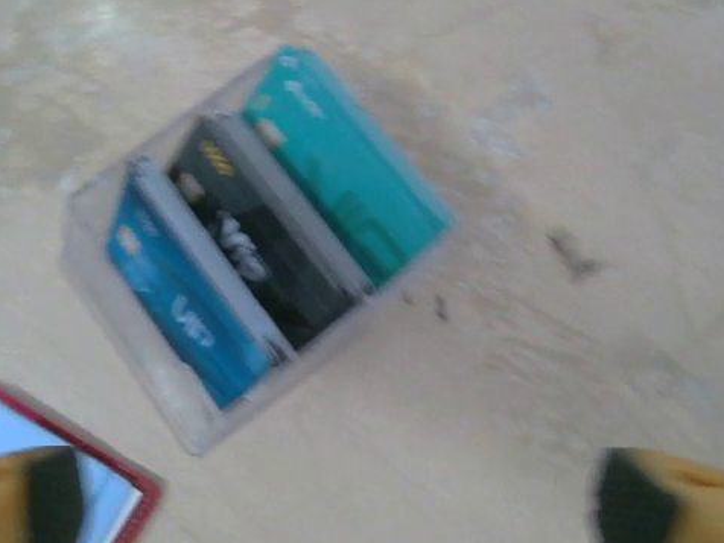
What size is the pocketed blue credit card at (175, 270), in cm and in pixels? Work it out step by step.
True size ≈ 8.7 cm
Edges: (122, 198), (256, 380)
Size in the image = √((256 − 122)² + (380 − 198)²) = 226 px
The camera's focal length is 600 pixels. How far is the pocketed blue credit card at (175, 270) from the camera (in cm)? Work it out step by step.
Depth = focal length × true size ÷ size in the image = 600 × 8.7 ÷ 226 = 23.1 cm
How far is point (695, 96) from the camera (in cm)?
33.6
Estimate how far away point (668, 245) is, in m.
0.303
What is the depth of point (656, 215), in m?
0.308
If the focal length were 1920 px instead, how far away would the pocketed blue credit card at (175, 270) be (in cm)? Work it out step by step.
Depth = focal length × true size ÷ size in the image = 1920 × 8.7 ÷ 226 = 73.9 cm
